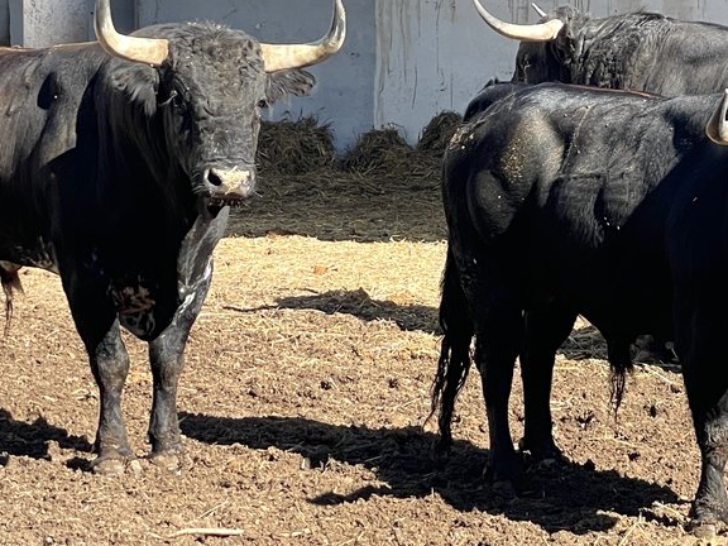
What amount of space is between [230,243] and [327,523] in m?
5.99

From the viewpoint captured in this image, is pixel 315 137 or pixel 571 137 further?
pixel 315 137

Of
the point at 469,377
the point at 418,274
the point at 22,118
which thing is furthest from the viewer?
the point at 418,274

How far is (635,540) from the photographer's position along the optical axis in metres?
5.32

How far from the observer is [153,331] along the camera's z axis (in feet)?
21.0

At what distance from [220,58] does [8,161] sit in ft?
3.47

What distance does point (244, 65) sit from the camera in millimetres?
6049

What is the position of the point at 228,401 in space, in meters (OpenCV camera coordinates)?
(-0.56, 0.53, 7.47)

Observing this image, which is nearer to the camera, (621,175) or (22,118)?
(621,175)

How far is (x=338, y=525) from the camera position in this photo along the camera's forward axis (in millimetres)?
5597

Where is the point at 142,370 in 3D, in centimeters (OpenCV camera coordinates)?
(-98, 43, 798)

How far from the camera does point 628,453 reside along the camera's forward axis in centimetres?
645

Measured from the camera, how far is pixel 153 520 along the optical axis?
5734 mm

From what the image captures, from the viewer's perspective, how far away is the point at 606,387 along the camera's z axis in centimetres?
749

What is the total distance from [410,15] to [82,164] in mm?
8582

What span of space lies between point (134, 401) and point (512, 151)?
2261 mm

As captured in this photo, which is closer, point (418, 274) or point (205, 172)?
point (205, 172)

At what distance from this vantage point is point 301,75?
253 inches

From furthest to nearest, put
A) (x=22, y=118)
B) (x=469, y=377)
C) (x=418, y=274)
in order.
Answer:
(x=418, y=274), (x=469, y=377), (x=22, y=118)

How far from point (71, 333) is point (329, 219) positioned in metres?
3.98

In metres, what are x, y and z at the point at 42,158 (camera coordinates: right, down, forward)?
(-1.15, -0.41, 6.44)

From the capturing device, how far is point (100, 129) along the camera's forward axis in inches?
249

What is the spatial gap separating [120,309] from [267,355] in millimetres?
1956
